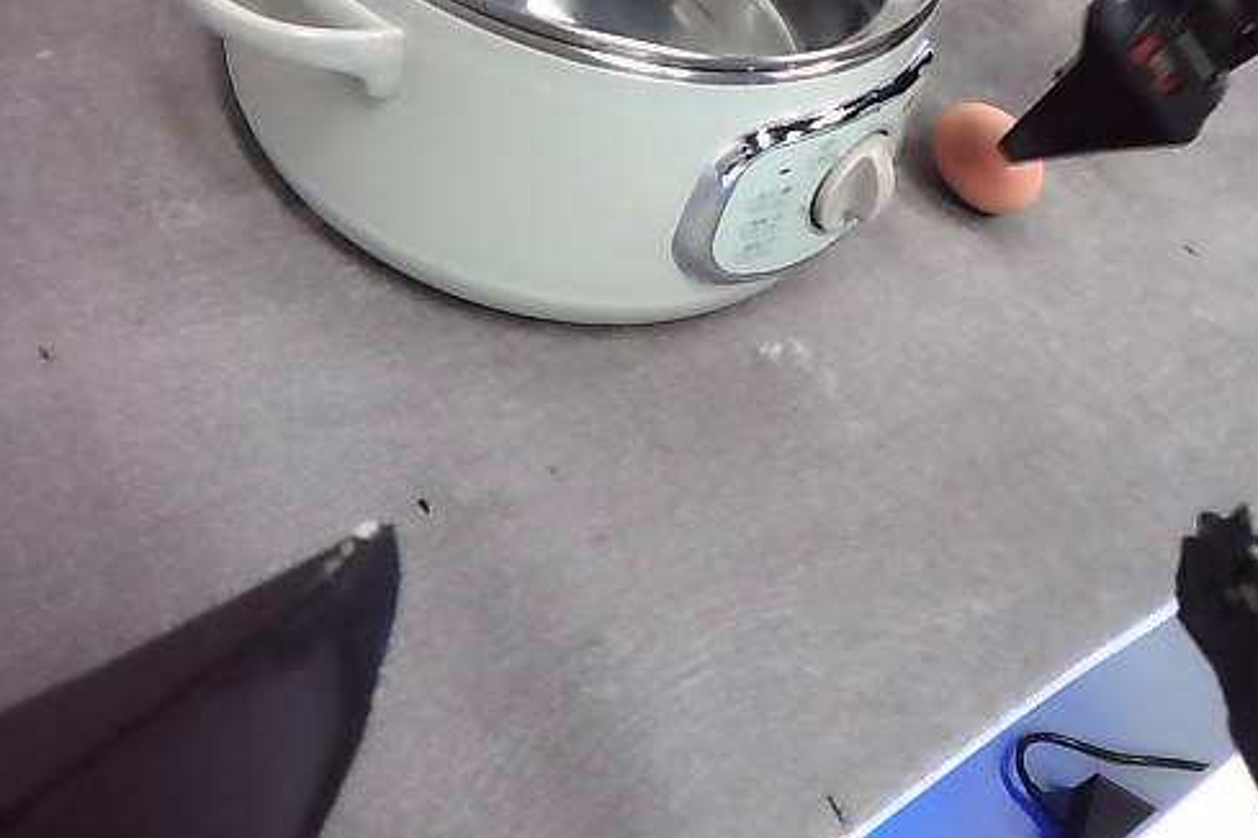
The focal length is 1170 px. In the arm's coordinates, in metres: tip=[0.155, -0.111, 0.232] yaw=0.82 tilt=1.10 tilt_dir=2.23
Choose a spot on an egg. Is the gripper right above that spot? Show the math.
Egg: at (984, 160)
Spot straight below the gripper: below the picture
Error right in the picture ≈ 0.150 m
Error up in the picture ≈ 0.336 m
Picture right, in the arm's axes = (cos(yaw), sin(yaw)) = (cos(0.82), sin(0.82)) = (0.682, 0.731)
Picture up, in the arm's axes = (-sin(yaw), cos(yaw)) = (-0.731, 0.682)
Move = error right × picture right + error up × picture up = 0.150 × (0.682, 0.731) + 0.336 × (-0.731, 0.682) = (-0.143, 0.339) m
New position = tip + move = (0.155, -0.111) + (-0.143, 0.339) = (0.012, 0.228) m
Length of the move = √((-0.143)² + 0.339²) = 0.368 m
Lined up (within 0.02 m)? 0.368 ≥ 0.02, so no
